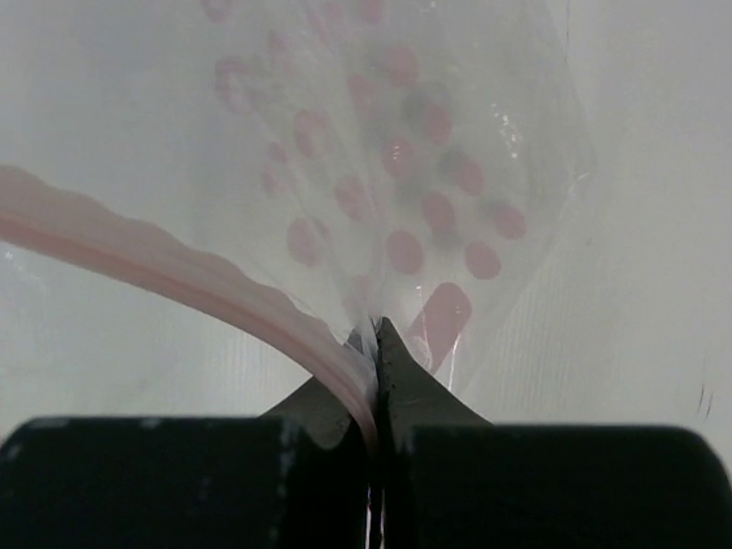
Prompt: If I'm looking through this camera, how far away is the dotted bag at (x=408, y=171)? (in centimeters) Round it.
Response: Maybe 37 centimeters.

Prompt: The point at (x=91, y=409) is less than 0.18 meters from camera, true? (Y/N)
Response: N

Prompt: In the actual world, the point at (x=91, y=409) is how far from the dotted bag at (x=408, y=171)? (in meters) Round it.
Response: Close to 0.29 meters.

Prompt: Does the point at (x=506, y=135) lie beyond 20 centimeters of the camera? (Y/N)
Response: Y

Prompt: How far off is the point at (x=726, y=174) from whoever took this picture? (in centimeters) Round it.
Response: Its depth is about 40 centimeters.

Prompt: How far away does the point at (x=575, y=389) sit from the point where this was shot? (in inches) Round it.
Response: I'd say 16 inches.

